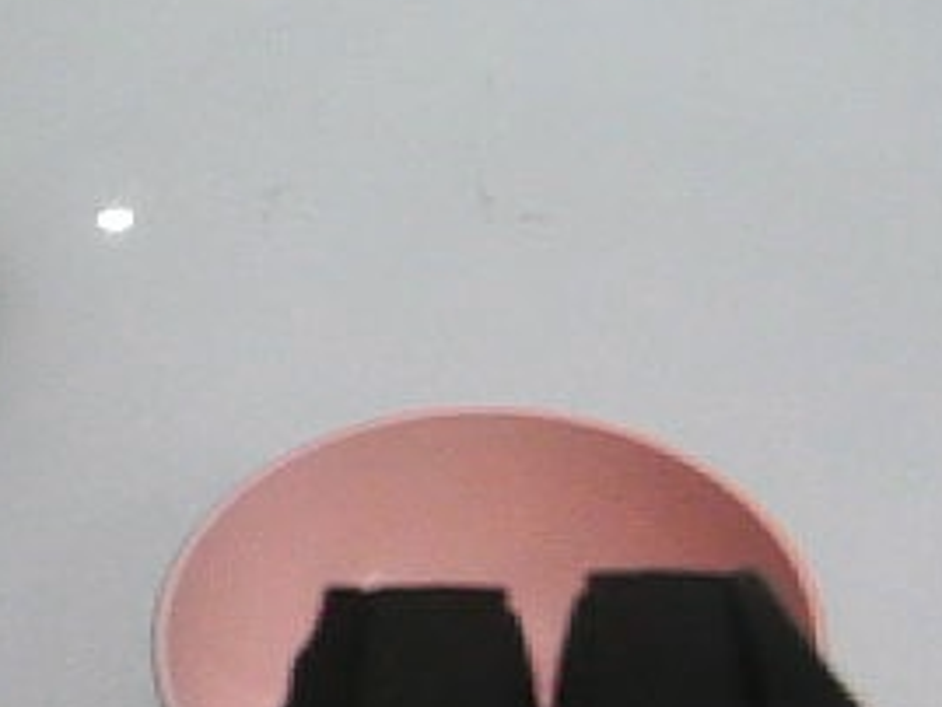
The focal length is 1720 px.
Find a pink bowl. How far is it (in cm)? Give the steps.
Pixel: (502, 498)
Edges: (154, 647), (733, 493)
Apparent size = √((733 − 154)² + (647 − 493)²) = 599 px
True size ≈ 13.2 cm
Depth = focal length × true size / apparent size = 1720 × 13.2 / 599 = 37.9 cm
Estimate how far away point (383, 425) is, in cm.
39.8
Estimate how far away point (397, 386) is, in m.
0.51
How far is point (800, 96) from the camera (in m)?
0.68
